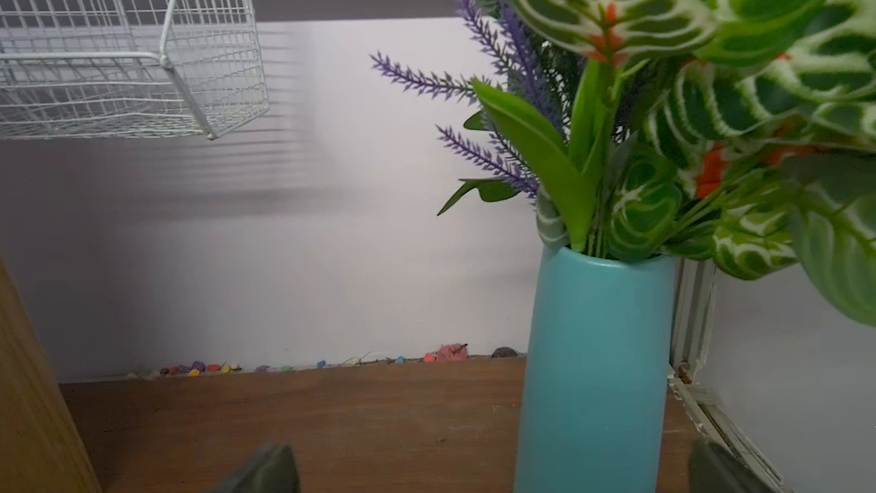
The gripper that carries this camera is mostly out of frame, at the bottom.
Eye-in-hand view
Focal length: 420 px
how much do we shift the wrist sideways to center the fingers on the teal cylindrical vase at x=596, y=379
Answer:
Right: 6.3 cm.
Determine the axial distance between the fingertips and the teal cylindrical vase.
Answer:
11.8 cm.
